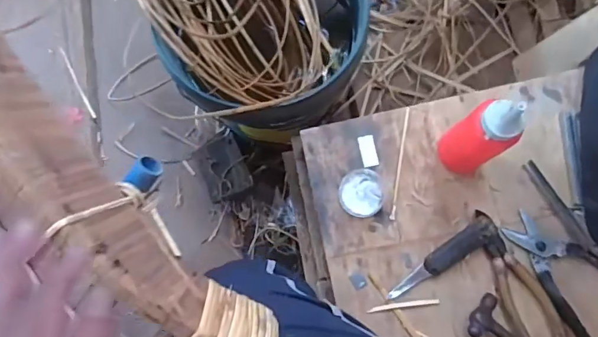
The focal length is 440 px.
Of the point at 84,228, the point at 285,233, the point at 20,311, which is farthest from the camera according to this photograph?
the point at 285,233

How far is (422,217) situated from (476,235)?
65 millimetres

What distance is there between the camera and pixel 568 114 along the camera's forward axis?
0.54 m

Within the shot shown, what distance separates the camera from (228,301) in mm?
396

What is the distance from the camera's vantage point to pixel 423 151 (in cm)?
55.5

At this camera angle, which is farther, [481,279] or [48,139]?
[481,279]

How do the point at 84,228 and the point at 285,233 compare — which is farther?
the point at 285,233

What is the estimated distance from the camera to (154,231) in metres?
0.40

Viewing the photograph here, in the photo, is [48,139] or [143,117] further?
[143,117]

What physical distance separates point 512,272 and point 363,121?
0.25 m

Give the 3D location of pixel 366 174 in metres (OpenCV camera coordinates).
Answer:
(0.085, 0.007, 0.555)

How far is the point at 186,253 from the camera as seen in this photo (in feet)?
2.84

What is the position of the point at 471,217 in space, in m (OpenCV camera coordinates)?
(0.207, 0.059, 0.532)

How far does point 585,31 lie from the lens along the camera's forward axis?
23.74 inches

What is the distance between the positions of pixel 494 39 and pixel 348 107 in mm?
318

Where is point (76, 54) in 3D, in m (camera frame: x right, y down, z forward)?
(-0.482, -0.246, 0.959)

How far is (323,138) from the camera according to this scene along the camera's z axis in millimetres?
569

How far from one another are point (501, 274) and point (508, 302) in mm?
33

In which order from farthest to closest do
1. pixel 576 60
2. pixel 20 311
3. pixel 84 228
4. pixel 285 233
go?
1. pixel 285 233
2. pixel 576 60
3. pixel 84 228
4. pixel 20 311

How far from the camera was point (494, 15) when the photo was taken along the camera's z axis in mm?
940

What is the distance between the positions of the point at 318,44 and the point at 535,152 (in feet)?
1.04

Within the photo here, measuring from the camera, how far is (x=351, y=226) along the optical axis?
549 millimetres

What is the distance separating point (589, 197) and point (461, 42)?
1.555ft
